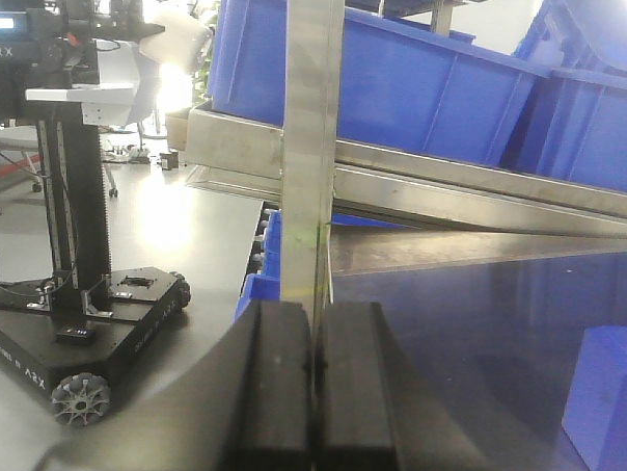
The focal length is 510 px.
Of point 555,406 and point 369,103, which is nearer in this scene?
point 555,406

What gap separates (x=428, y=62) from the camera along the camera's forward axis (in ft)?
2.343

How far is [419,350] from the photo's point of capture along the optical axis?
15.26 inches

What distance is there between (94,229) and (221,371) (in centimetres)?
152.7

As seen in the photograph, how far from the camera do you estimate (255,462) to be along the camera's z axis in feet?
0.237

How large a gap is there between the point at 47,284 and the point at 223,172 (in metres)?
1.061

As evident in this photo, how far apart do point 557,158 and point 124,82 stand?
39.82 inches

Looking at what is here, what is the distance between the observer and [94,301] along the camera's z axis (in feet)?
5.036

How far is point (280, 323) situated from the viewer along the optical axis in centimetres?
10.4

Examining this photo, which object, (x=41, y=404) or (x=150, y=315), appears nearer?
(x=41, y=404)

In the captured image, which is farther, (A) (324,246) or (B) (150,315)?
(B) (150,315)

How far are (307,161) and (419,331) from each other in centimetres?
26.7

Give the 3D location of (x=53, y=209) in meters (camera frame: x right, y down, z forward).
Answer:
(-0.716, -0.072, 1.401)

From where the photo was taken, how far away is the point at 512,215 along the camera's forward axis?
2.255 feet

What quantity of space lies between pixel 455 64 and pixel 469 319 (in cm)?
41.9

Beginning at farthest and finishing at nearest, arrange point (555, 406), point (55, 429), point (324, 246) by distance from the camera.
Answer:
point (55, 429) → point (324, 246) → point (555, 406)

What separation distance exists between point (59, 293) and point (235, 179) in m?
1.049

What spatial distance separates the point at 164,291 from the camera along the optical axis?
1.657 m

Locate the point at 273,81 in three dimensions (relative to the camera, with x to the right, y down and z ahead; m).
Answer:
(-0.052, -0.202, 0.666)

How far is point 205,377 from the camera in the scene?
0.083 m

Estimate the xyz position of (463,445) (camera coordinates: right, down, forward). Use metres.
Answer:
(0.020, 0.028, 0.071)

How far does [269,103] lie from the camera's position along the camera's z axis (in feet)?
2.212

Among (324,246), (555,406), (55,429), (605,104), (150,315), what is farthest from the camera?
(150,315)
